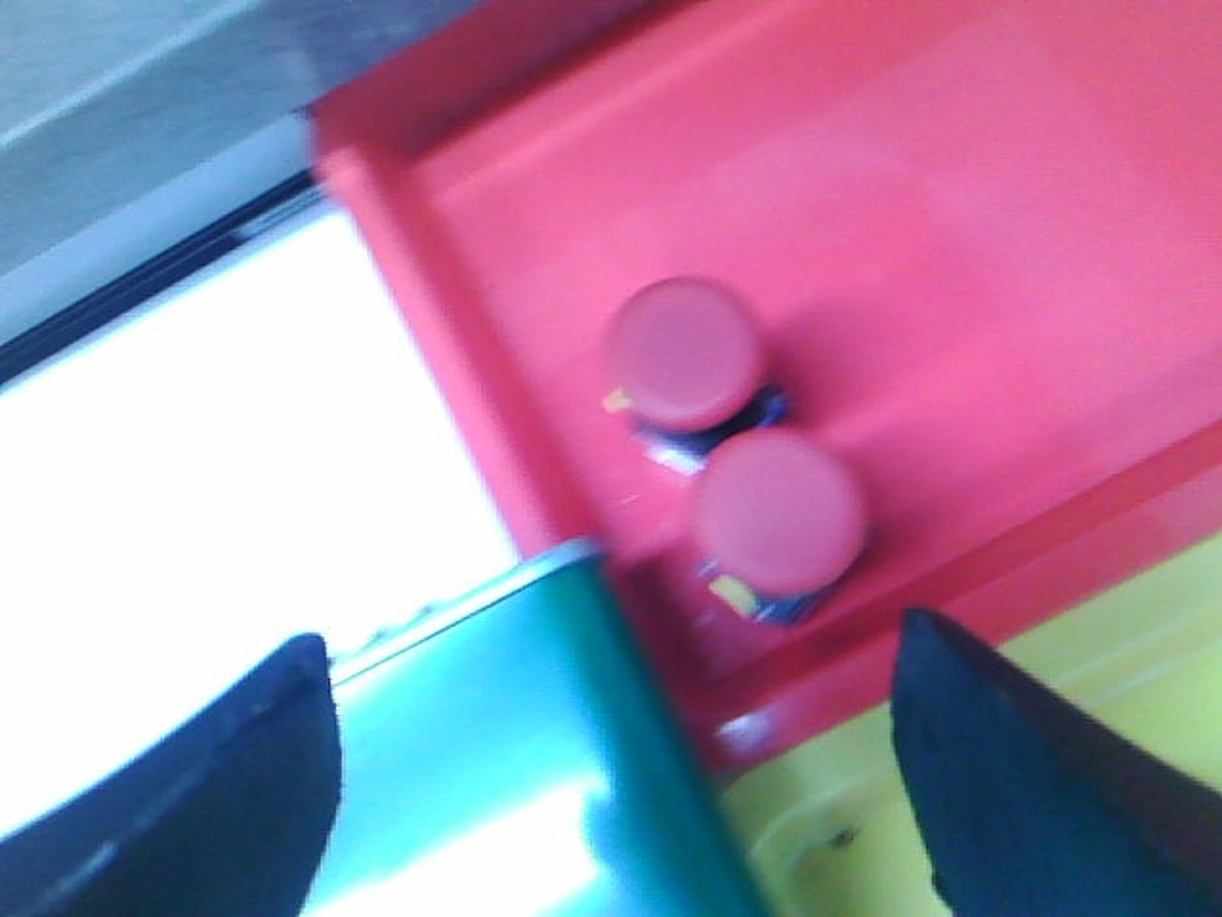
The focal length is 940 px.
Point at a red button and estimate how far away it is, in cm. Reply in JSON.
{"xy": [778, 505], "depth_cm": 20.3}
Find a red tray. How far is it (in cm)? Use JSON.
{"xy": [957, 199], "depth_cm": 29.2}
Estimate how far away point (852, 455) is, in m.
0.278
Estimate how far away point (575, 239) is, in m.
0.318
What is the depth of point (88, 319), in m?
0.349
